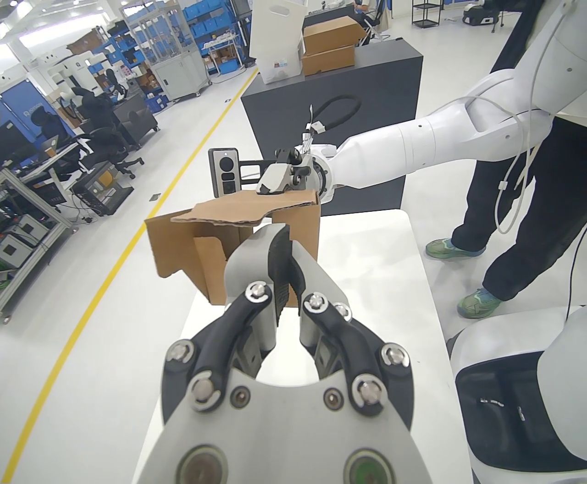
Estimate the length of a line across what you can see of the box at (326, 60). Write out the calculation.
True size: about 20.9 cm
Edges: (302, 66), (354, 55)
Apparent size = sqrt((354 - 302)^2 + (66 - 55)^2) = 53 px
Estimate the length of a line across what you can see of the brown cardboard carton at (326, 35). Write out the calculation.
True size: about 22.1 cm
Edges: (304, 41), (362, 27)
Apparent size = sqrt((362 - 304)^2 + (41 - 27)^2) = 60 px
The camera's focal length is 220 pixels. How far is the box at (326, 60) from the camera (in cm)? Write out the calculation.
Distance from the camera = focal length * true size / apparent size = 220 * 20.9 / 53 = 86.8 cm
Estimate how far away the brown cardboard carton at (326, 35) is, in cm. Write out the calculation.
Distance from the camera = focal length * true size / apparent size = 220 * 22.1 / 60 = 81.0 cm
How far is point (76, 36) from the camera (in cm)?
481.1
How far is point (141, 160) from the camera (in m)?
3.094
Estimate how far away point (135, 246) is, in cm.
195.5
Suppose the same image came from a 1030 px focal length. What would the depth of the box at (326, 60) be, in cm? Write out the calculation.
Distance from the camera = focal length * true size / apparent size = 1030 * 20.9 / 53 = 406.2 cm
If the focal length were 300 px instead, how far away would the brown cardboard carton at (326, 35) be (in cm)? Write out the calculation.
Distance from the camera = focal length * true size / apparent size = 300 * 22.1 / 60 = 110.5 cm
